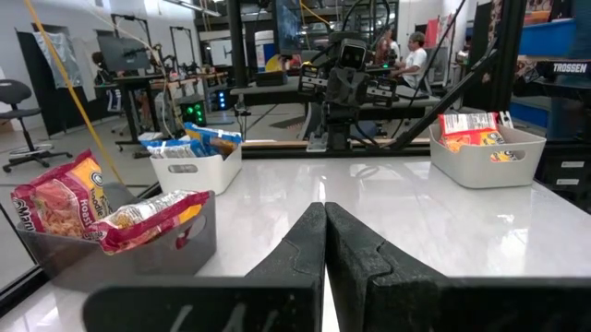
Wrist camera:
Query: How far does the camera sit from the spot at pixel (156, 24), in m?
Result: The camera is 4.739 meters from the spot at pixel (156, 24).
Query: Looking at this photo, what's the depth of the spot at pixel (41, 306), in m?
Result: About 0.333 meters from the camera.
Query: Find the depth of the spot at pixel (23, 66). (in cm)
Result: It's about 436.2 centimeters away.
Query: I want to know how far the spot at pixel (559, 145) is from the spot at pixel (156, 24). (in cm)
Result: ~544.9 centimeters
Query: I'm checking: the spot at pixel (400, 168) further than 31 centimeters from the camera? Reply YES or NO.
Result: YES
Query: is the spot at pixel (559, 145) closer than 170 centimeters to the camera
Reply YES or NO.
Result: YES
